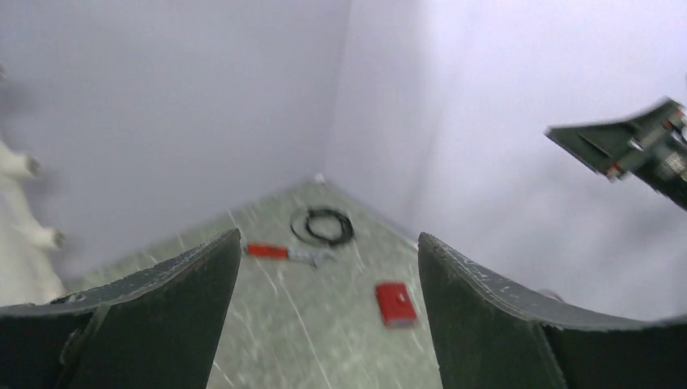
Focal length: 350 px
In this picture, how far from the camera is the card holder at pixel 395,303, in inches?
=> 31.4 inches
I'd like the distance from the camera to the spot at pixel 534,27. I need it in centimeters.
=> 70.0 centimeters
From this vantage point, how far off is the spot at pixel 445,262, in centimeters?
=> 10.9 centimeters
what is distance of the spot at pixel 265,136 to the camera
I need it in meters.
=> 0.964 meters
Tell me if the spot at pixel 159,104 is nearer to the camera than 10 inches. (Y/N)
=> N
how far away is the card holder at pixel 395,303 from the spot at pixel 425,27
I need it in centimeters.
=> 66.1 centimeters
